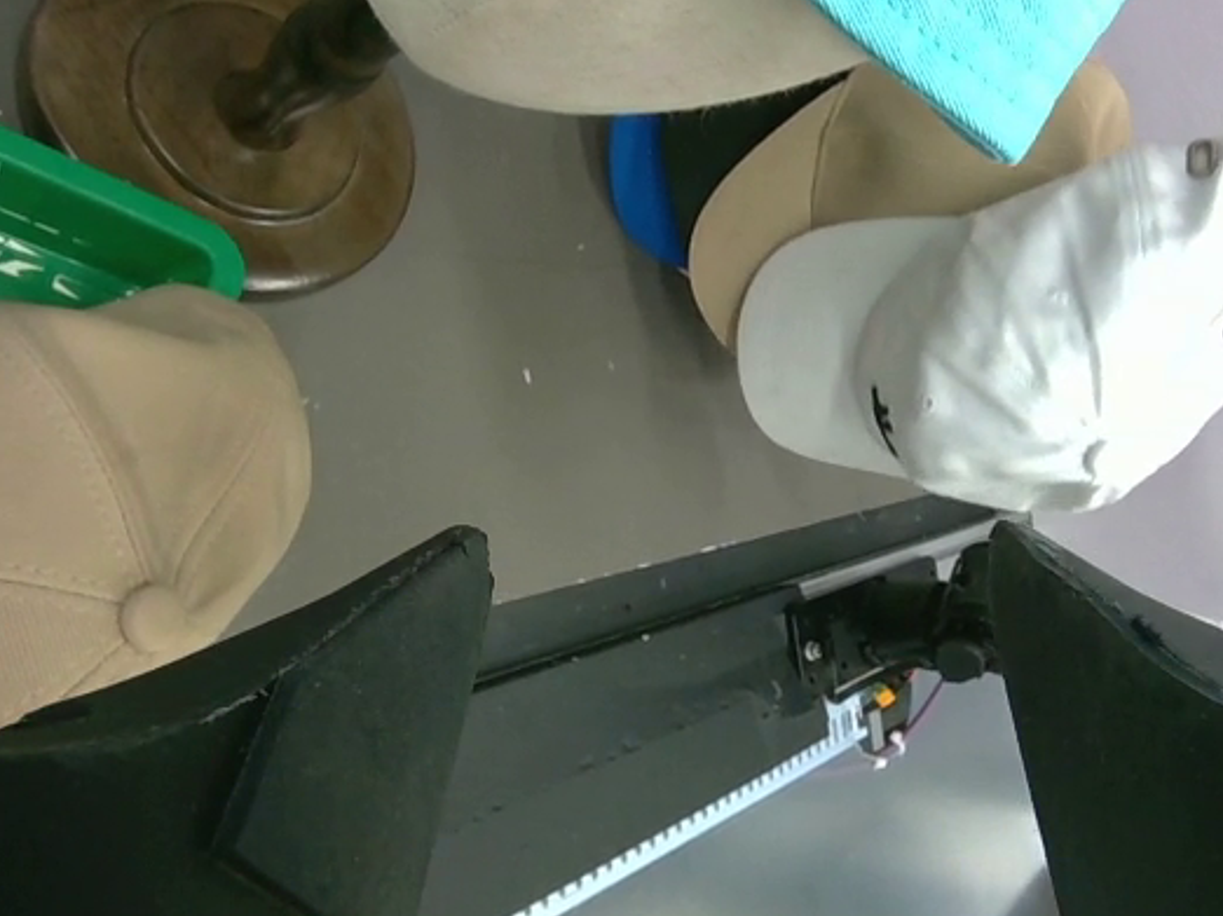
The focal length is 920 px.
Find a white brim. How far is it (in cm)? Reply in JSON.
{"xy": [814, 296], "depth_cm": 47.3}
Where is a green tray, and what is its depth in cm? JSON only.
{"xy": [69, 237], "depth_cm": 33.5}
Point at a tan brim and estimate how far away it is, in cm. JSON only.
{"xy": [865, 155], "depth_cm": 46.5}
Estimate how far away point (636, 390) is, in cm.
56.5
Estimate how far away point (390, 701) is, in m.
0.108
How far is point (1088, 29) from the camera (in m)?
0.145
